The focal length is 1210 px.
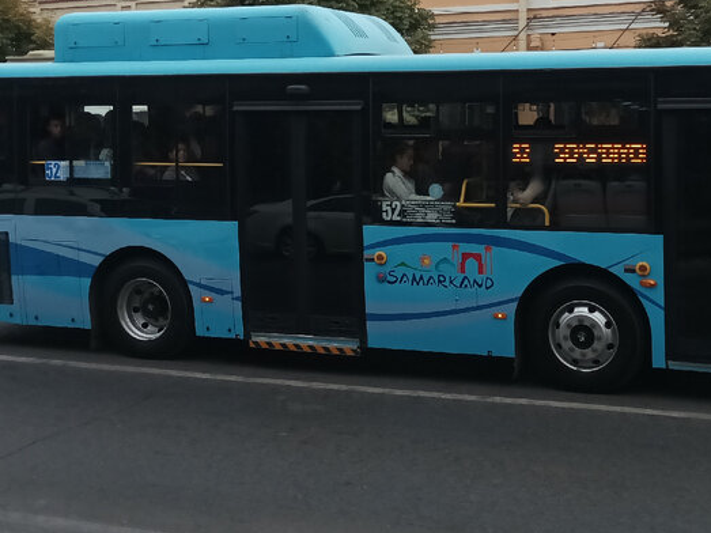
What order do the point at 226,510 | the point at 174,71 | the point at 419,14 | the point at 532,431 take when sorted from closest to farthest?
the point at 226,510 < the point at 532,431 < the point at 174,71 < the point at 419,14

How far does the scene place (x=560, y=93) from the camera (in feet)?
31.1

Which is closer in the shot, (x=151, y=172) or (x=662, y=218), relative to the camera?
(x=662, y=218)

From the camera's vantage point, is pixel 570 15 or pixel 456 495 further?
pixel 570 15

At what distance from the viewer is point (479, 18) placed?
104ft

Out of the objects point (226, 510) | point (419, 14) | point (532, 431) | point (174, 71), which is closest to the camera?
point (226, 510)

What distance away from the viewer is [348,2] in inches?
1082

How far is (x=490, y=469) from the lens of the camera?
760cm

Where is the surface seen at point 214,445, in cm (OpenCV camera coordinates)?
(-94, 120, 833)

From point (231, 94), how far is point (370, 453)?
4.03 m

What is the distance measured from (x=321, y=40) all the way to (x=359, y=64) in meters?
0.59

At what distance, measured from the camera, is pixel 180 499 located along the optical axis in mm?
7149

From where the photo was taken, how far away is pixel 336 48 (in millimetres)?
10729

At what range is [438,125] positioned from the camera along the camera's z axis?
9.95m

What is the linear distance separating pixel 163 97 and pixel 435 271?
3.03 metres

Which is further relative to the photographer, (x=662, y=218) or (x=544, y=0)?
(x=544, y=0)

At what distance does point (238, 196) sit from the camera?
10.8 metres

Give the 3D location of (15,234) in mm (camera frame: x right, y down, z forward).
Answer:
(-3225, -314, 11864)

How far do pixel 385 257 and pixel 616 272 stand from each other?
1.98m

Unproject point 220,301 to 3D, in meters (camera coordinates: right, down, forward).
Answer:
(-1.18, 0.30, 10.91)

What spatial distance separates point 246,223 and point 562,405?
3295 millimetres

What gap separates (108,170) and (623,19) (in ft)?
70.0

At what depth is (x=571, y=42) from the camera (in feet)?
99.7
